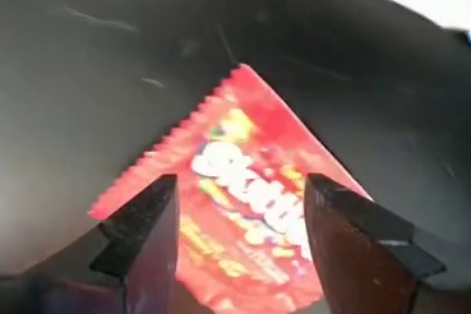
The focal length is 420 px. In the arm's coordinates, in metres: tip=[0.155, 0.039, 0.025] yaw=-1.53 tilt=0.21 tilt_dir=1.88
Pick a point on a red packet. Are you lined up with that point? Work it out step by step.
Red packet: at (235, 199)
Spot straight below the gripper: (258, 144)
Error right in the image ≈ -0.007 m
Error up in the image ≈ -0.022 m
Image right, in the arm's axes = (cos(yaw), sin(yaw)) = (cos(-1.53), sin(-1.53)) = (0.041, -0.999)
Image up, in the arm's axes = (-sin(yaw), cos(yaw)) = (0.999, 0.041)
Move = error right × image right + error up × image up = -0.007 × (0.041, -0.999) + (-0.022) × (0.999, 0.041) = (-0.022, 0.006) m
Target = tip + move = (0.155, 0.039) + (-0.022, 0.006) = (0.133, 0.045) m
Length of the move = √((-0.022)² + 0.006²) = 0.023 m
Lined up (within 0.02 m)? 0.023 ≥ 0.02, so no
